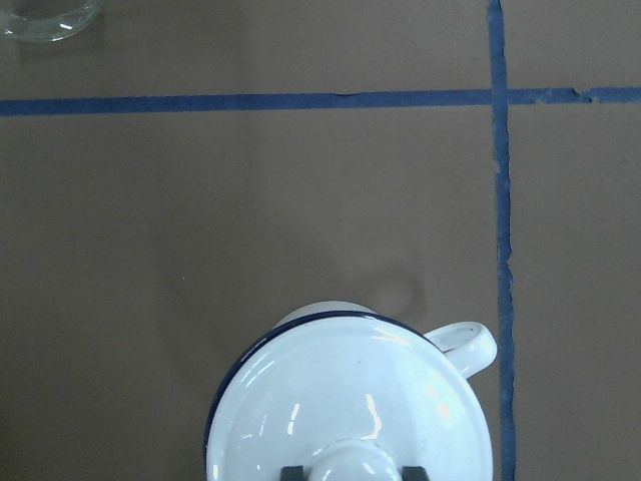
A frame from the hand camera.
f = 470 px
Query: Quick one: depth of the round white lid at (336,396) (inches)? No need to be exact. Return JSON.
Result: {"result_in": 6}
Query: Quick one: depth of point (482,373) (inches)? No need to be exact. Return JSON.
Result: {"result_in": 11}
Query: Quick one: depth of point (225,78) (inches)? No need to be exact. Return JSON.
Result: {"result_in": 11}
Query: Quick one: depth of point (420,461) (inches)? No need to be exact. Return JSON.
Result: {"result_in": 6}
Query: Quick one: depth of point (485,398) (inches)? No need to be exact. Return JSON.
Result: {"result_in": 11}
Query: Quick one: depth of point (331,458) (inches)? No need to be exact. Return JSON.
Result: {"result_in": 6}
